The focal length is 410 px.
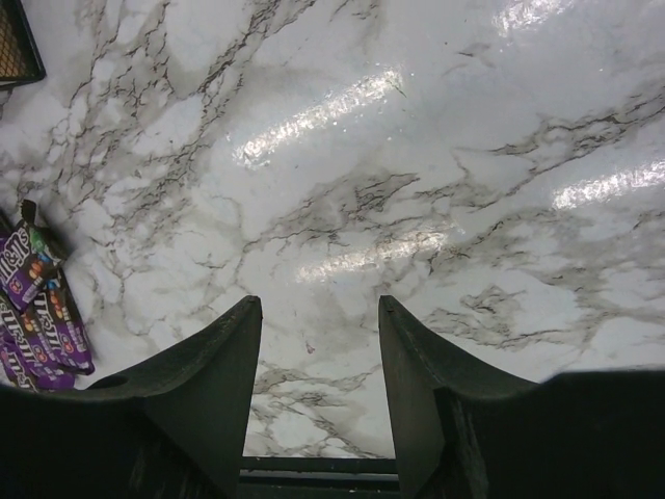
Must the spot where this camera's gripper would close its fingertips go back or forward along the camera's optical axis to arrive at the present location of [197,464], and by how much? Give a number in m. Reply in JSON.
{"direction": "back", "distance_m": 0.070}

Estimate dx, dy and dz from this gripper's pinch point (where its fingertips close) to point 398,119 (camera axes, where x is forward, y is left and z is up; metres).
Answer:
(0.070, -0.040, 0.091)

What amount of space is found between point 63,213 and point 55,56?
129 mm

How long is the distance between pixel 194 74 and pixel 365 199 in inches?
5.22

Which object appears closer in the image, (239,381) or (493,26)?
(239,381)

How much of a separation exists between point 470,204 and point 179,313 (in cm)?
25.4

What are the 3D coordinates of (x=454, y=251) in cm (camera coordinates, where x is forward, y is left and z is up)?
(23.6, -6.9, 0.0)

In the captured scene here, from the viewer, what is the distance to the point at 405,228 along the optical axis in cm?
24.1

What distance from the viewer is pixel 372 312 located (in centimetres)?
27.3

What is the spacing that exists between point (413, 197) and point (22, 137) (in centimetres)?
32.6

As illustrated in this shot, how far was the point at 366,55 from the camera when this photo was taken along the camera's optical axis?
212mm

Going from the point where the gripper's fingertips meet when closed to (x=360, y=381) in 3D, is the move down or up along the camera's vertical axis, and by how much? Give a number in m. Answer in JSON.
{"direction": "down", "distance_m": 0.076}

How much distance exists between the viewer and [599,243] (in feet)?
0.677

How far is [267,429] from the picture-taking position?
365mm

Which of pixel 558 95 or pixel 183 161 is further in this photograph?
pixel 183 161

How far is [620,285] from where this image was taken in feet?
0.689

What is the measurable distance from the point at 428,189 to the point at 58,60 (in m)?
0.277

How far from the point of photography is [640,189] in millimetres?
191

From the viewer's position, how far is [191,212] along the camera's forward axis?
29.8cm

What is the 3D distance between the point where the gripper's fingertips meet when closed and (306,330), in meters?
0.158

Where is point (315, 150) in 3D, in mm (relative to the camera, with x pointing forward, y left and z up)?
(243, 12, 60)

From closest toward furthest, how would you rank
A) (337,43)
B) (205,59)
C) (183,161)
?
(337,43)
(205,59)
(183,161)

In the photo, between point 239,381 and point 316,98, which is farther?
point 316,98

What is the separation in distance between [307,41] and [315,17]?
1.2cm

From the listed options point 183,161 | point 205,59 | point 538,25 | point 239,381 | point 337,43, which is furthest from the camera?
point 183,161

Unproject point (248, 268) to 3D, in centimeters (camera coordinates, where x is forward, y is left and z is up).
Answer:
(29.9, 6.3, -1.2)

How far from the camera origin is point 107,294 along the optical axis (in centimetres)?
37.4
